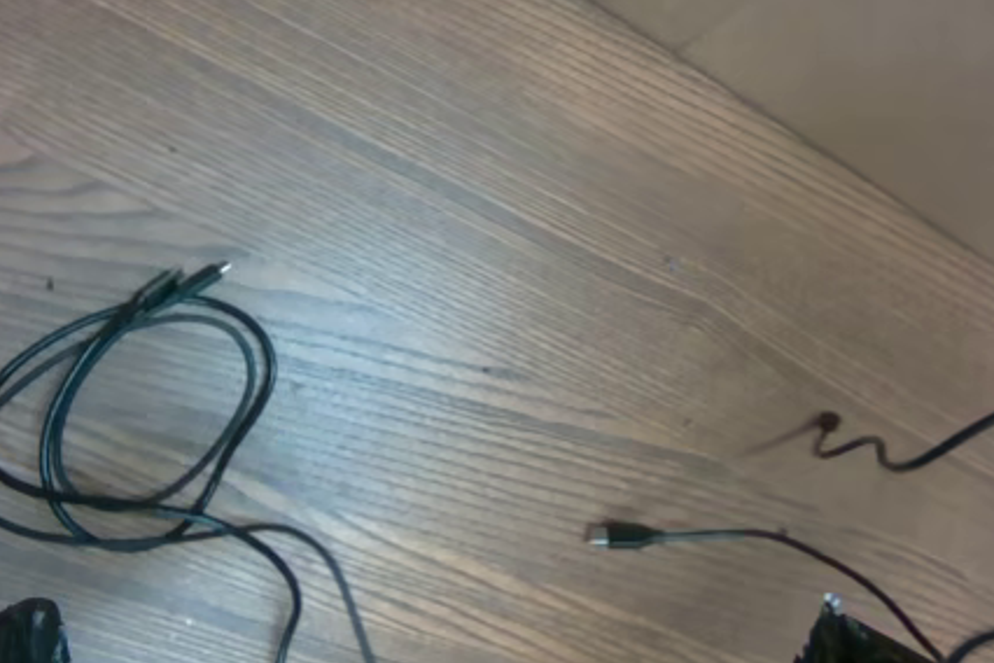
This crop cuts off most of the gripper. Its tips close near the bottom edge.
Tell me the distance from the camera to the small plug at pixel (x=614, y=533). (in m) -> 0.510
Figure out whether the small plug at pixel (x=614, y=533) lies left or right of the hand. -> right
